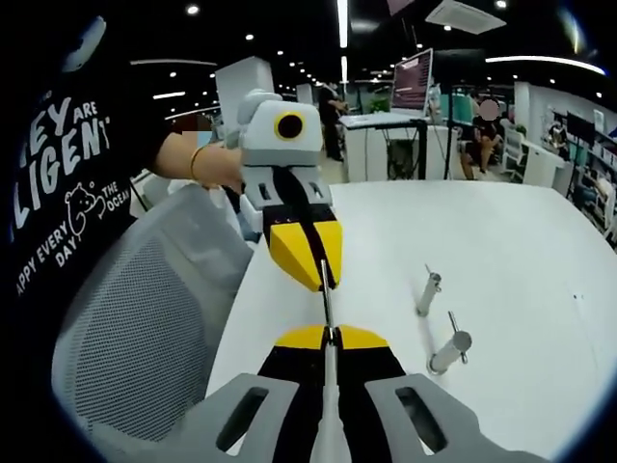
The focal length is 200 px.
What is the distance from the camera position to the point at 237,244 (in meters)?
0.34

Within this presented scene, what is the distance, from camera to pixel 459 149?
1764mm

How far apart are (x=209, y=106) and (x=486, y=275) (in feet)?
18.13

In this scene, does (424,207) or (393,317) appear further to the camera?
(424,207)

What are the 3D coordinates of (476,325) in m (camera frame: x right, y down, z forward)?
(0.187, 0.108, 0.176)

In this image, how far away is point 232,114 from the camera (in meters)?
3.35

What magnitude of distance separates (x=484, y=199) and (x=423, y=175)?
0.38 meters

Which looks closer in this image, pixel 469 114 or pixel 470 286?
pixel 470 286

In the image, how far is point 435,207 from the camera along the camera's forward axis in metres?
0.40

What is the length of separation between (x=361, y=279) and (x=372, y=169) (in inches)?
72.53

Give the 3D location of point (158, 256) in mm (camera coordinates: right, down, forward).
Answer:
(-206, 26, 198)

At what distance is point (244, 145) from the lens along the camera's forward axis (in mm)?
159

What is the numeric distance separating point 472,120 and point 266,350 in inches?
80.21

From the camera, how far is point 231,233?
1.102 feet

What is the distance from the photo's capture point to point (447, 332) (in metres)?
0.18

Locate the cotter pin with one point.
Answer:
[325, 294]

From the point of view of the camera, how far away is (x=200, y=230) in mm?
282

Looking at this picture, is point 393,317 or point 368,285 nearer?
point 393,317
